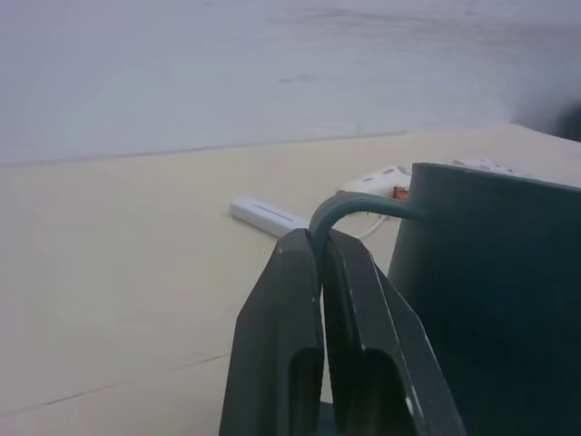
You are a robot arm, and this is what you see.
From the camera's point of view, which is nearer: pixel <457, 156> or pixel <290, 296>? pixel <290, 296>
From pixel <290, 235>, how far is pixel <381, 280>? 1.0 inches
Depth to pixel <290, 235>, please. 3.4 inches
